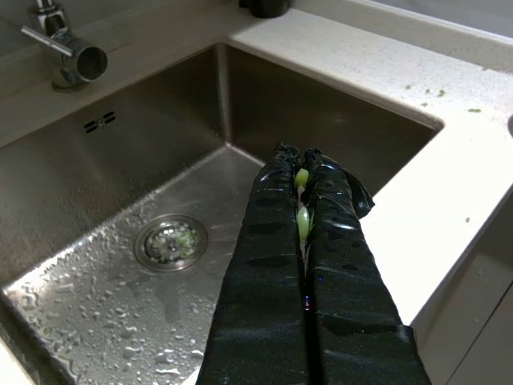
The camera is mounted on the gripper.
Q: How wide do my fingers need to spread to hold the drain in cm? A rough figure will do. Digits only.
A: 12
Q: Find the distance between the drain and the camera. Measure in cm. A rough figure will do. Digits only.
A: 72
